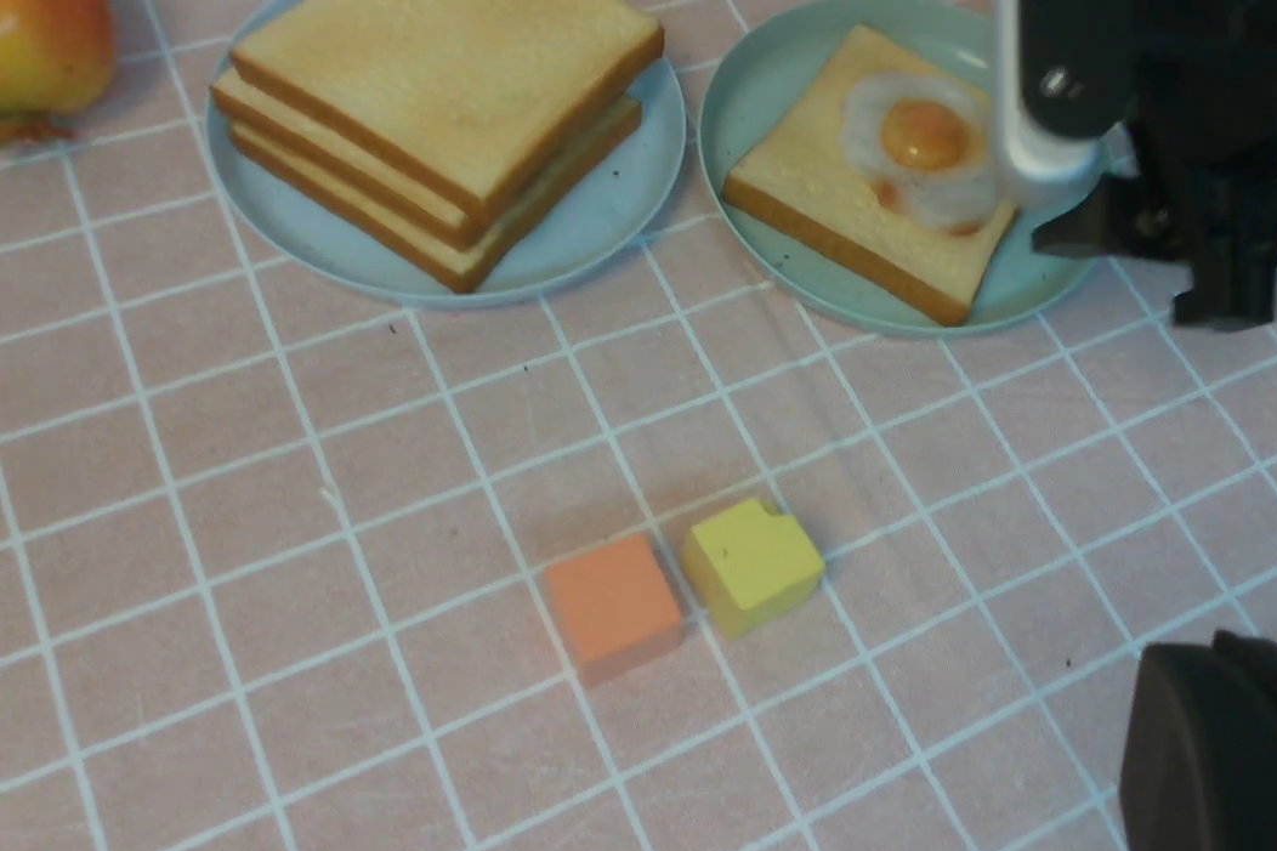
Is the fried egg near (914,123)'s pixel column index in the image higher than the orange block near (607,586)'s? yes
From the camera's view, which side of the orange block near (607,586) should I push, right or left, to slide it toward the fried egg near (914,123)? left
